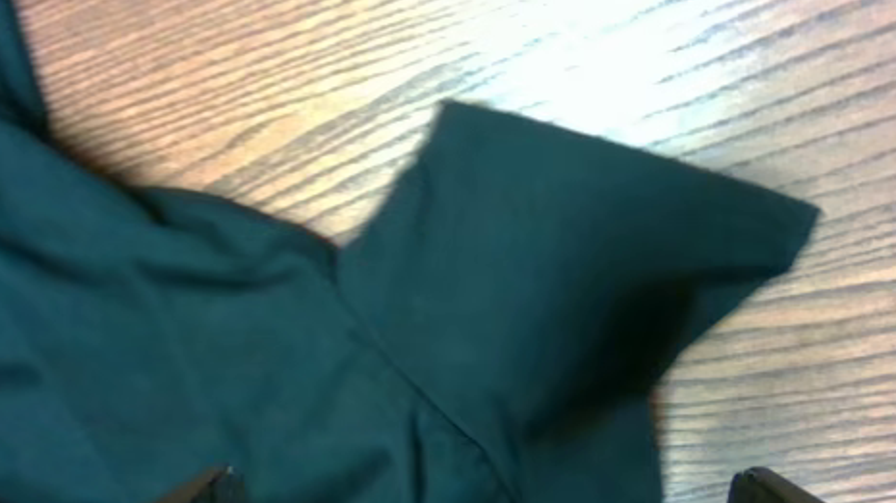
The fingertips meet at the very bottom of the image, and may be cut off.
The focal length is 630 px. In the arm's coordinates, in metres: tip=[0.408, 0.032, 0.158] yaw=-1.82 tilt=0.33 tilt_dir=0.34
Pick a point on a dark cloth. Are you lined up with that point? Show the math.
Dark cloth: at (133, 338)
Going straight down, the gripper lands at: (563, 293)
Error right in the image ≈ -0.209 m
Error up in the image ≈ -0.031 m
Image right, in the arm's axes = (cos(yaw), sin(yaw)) = (cos(-1.82), sin(-1.82)) = (-0.247, -0.969)
Image up, in the arm's axes = (-sin(yaw), cos(yaw)) = (0.969, -0.247)
Move = error right · image right + error up · image up = -0.209 · (-0.247, -0.969) + (-0.031) · (0.969, -0.247) = (0.022, 0.210) m
New position = tip + move = (0.408, 0.032) + (0.022, 0.210) = (0.430, 0.242) m
Distance to move = √(0.022² + 0.210²) = 0.211 m
Lined up (within 0.02 m)? 0.211 ≥ 0.02, so no
